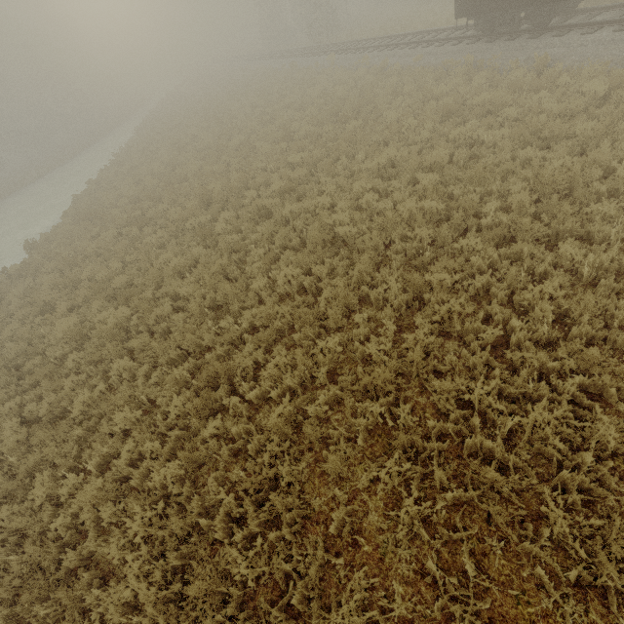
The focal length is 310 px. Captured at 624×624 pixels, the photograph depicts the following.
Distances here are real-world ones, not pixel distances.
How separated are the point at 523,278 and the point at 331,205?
19.6ft

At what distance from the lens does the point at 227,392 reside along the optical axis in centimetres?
639

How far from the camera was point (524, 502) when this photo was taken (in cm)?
386

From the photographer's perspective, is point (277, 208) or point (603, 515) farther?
point (277, 208)

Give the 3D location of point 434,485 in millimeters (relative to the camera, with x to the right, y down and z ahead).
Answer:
(1678, 2373, 4277)

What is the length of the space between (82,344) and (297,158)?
32.4 ft

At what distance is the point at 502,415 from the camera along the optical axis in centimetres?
444

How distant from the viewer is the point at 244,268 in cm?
924

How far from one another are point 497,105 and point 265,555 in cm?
1348

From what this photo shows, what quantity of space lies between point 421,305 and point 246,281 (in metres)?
4.63

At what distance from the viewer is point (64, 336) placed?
30.3 feet

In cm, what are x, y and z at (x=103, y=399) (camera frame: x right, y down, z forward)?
(-478, 200, 716)

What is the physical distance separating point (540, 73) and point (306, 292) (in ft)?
39.0

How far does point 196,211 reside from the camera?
12148 mm

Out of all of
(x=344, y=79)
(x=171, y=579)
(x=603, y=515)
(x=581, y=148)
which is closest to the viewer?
(x=603, y=515)

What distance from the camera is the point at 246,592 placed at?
4172 mm

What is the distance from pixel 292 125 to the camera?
642 inches

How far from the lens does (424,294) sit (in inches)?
241

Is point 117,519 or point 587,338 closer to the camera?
point 587,338

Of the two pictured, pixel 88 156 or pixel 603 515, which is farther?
pixel 88 156

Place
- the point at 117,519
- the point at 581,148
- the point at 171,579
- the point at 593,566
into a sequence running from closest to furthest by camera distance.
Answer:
1. the point at 593,566
2. the point at 171,579
3. the point at 117,519
4. the point at 581,148

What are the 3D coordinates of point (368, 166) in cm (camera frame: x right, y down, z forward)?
(180, -469, 1003)
